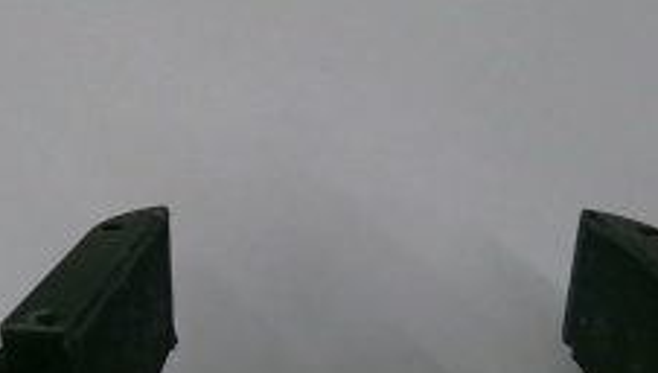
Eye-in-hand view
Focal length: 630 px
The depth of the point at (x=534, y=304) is 0.129 m.
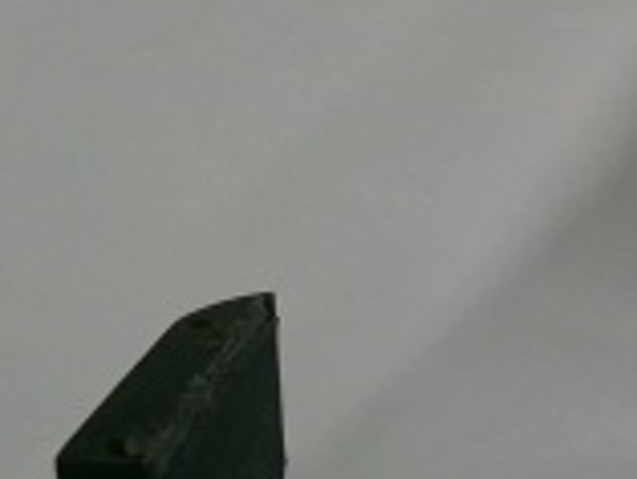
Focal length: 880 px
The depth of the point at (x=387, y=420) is 0.195 m.
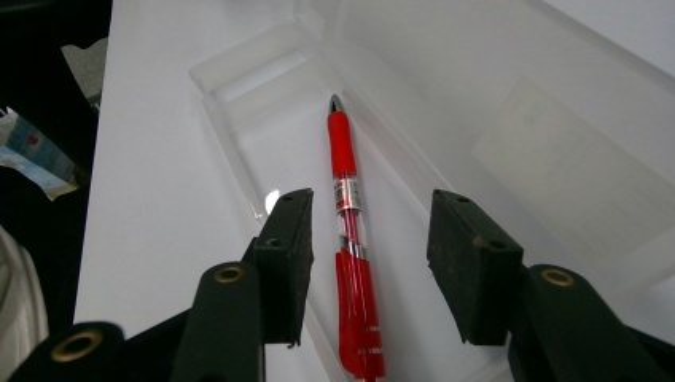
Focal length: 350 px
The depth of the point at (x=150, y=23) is 0.274 m.
